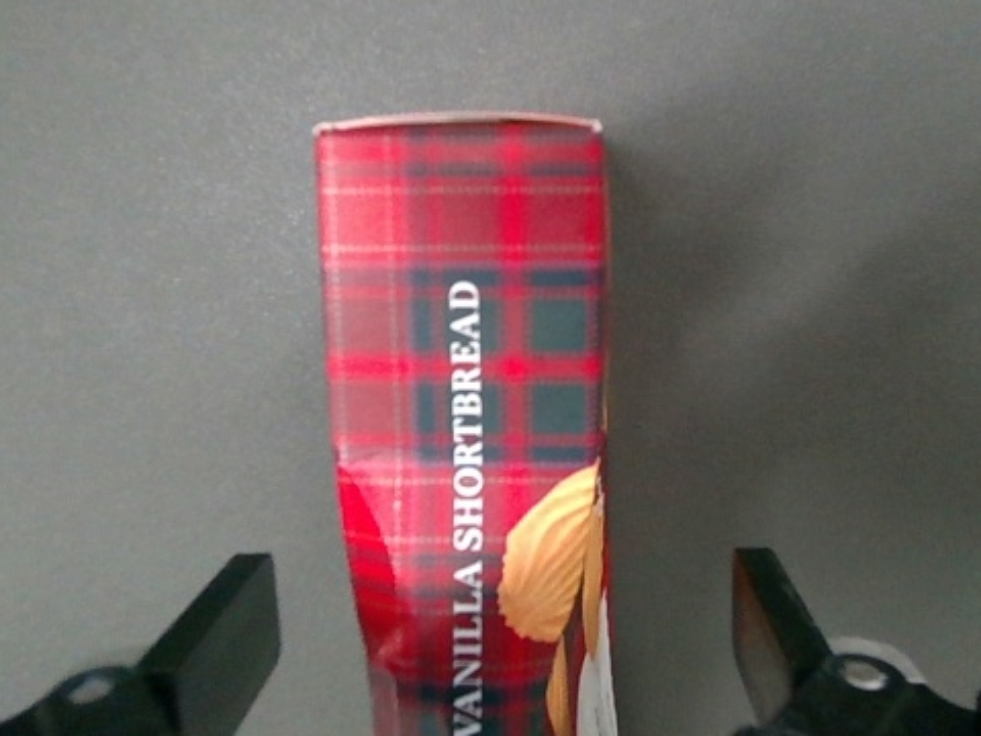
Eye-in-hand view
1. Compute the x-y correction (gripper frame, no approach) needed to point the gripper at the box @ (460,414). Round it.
Left 0 centimetres; up 4 centimetres.
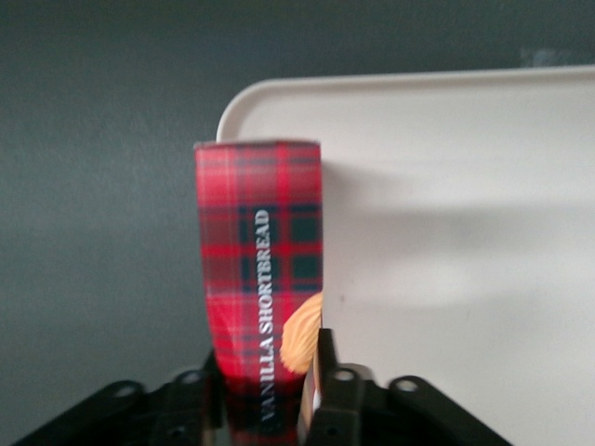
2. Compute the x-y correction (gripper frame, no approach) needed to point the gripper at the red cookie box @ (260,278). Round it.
Left 0 centimetres; up 4 centimetres.
